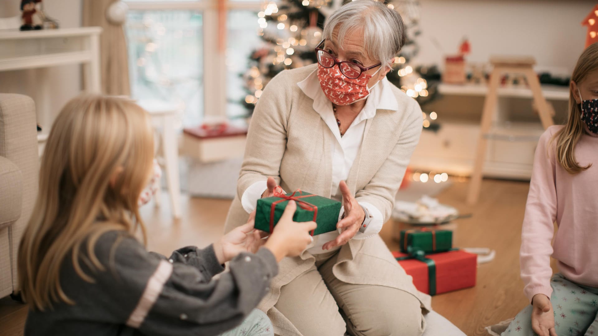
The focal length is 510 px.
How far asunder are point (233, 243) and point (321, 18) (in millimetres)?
2179

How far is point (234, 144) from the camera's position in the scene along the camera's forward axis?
121 inches

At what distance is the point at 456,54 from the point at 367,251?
106 inches

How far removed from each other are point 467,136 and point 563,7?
1.10 meters

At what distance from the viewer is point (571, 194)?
1.34 m

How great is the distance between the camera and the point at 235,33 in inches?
174

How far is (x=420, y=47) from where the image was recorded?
3926mm

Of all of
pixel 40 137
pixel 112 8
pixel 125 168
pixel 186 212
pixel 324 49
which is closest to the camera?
pixel 125 168

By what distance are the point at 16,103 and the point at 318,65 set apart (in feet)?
3.11

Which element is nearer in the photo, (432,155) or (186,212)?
(186,212)

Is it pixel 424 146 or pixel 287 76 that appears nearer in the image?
pixel 287 76

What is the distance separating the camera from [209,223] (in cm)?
255

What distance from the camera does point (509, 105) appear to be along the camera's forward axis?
370 centimetres

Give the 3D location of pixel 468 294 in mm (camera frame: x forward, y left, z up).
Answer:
(1896, -626, -465)

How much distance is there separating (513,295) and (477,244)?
0.51 meters

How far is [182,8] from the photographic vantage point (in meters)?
4.29

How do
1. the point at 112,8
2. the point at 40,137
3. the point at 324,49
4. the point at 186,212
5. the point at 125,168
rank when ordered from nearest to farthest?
the point at 125,168 < the point at 324,49 < the point at 40,137 < the point at 186,212 < the point at 112,8

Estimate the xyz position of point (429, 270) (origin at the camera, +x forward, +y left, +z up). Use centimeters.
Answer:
(183, -47, -37)

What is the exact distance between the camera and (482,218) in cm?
273

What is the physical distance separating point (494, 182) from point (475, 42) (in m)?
1.07

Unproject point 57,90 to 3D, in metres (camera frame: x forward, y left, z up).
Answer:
(3.27, 1.53, 0.49)

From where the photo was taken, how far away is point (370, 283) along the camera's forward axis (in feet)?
4.80

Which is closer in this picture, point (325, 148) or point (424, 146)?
point (325, 148)
